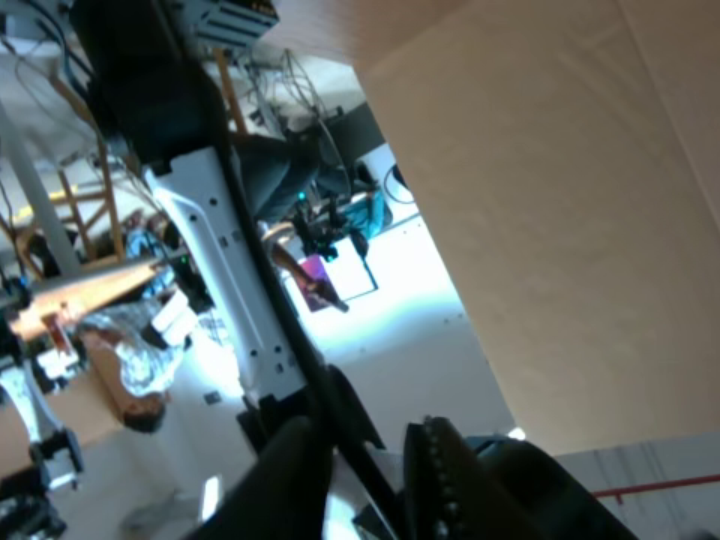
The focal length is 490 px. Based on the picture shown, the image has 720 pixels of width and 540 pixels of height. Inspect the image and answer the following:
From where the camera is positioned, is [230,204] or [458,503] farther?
[230,204]

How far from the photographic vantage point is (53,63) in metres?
1.873

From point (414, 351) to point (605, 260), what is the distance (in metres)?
2.896

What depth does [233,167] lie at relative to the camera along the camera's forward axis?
35.0cm

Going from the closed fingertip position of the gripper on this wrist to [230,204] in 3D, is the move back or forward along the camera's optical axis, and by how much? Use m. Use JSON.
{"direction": "forward", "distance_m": 0.251}

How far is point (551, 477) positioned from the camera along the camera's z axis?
0.165 meters

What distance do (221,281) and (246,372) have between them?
0.231 feet

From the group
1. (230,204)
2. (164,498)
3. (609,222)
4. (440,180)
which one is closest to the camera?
(230,204)

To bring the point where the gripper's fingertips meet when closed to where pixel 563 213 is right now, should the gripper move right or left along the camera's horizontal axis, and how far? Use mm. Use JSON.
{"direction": "right", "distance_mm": 326}

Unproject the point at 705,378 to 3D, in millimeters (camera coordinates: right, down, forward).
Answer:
(530, 167, 730)

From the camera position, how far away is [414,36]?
2.685ft

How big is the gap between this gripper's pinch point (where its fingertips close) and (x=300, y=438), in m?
0.017

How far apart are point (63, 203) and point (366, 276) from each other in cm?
196.7

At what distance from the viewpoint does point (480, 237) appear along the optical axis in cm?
85.1

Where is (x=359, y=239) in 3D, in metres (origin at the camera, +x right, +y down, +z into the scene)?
(-0.005, -0.218, 3.457)

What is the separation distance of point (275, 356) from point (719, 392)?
28.35 inches

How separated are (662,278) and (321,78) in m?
2.908

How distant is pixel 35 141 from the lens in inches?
88.39

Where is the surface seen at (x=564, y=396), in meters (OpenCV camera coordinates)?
(0.358, 0.222, 0.842)

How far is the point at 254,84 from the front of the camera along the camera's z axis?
2.848m

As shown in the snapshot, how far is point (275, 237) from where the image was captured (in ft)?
8.249

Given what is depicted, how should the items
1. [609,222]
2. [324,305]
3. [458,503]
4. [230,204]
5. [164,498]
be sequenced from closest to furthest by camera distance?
1. [458,503]
2. [230,204]
3. [609,222]
4. [324,305]
5. [164,498]

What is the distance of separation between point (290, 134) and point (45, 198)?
214.1cm

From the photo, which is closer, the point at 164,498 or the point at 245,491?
the point at 245,491

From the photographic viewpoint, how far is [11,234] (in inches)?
87.36

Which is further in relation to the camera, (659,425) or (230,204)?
(659,425)

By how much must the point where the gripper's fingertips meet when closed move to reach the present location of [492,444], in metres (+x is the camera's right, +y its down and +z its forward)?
(0.048, 0.031, 0.085)
